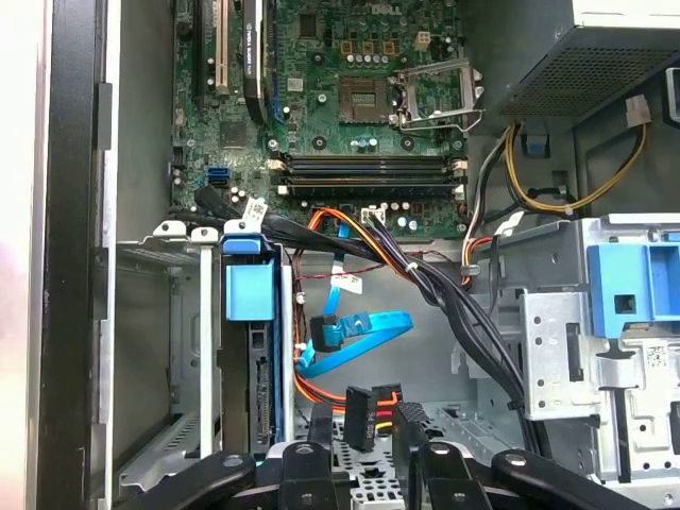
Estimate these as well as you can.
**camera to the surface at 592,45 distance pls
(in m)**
Looks like 0.242 metres.

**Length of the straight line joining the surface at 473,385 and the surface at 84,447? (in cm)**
Around 29.3 centimetres.

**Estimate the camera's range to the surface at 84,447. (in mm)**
173 millimetres or so.

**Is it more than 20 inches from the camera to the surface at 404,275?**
No.

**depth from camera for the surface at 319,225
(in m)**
Maybe 0.322 metres.

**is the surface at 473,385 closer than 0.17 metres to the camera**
No.

